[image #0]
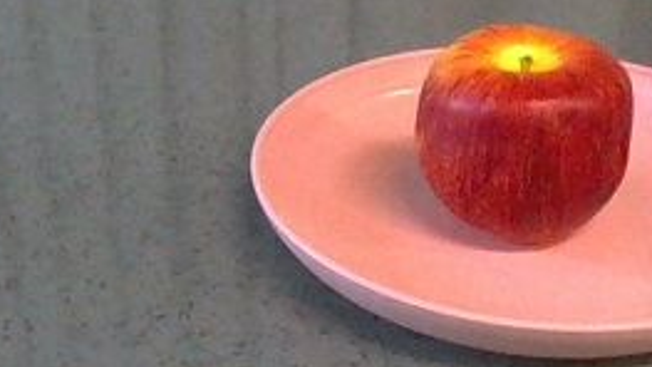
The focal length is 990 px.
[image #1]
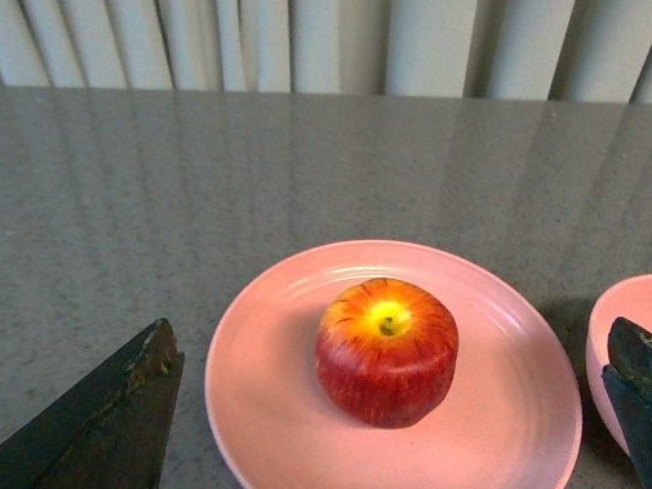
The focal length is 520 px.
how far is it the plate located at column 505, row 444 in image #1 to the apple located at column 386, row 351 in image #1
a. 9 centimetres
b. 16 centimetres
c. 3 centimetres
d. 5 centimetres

a.

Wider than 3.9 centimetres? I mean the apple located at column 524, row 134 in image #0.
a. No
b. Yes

b.

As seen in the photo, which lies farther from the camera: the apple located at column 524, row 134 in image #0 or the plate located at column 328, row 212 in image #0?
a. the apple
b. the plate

b.

